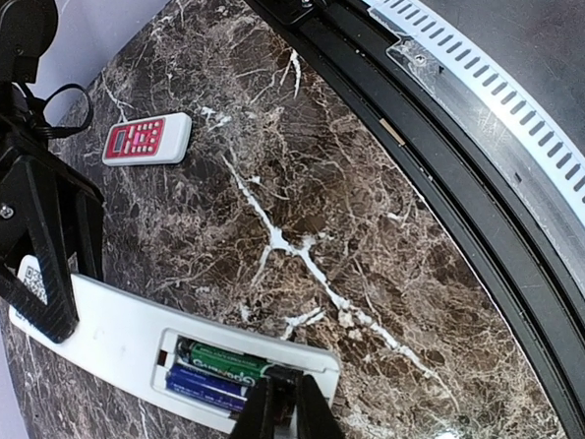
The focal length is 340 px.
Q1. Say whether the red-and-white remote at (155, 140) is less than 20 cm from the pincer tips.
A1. No.

